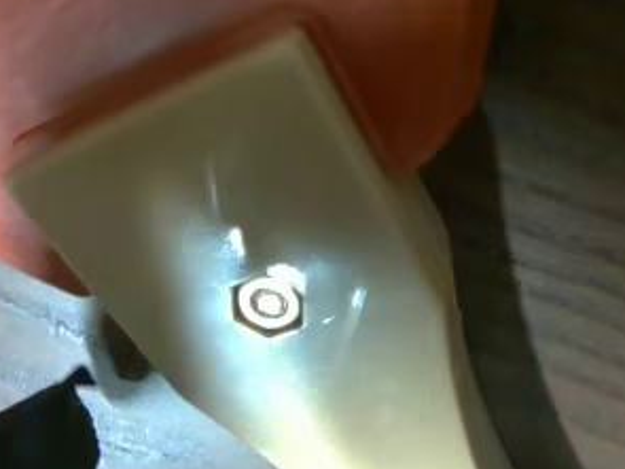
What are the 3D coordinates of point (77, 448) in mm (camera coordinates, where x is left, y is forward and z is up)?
(31, 101, -29)

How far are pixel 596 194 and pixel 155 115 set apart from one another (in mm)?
50

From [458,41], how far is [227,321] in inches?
1.47

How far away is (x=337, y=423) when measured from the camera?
0.08 meters

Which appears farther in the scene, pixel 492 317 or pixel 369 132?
pixel 492 317

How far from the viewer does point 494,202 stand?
3.18 inches

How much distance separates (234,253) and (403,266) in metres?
0.02

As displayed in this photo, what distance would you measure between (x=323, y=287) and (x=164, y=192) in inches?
0.71

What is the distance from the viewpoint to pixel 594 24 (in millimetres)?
67

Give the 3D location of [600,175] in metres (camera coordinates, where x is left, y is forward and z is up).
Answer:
(-0.034, 0.076, 0.007)

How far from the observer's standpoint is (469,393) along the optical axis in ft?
0.26

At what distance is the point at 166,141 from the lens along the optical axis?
0.07m

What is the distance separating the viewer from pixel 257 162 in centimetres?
6.5

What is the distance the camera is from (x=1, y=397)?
115 mm

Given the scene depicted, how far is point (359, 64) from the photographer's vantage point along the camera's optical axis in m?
0.06

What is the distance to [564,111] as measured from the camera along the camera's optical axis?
0.07 meters

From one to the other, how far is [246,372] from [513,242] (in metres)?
0.04

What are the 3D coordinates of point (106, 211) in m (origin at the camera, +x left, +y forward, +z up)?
(0.020, 0.071, 0.002)

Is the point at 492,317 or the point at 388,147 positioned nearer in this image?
the point at 388,147
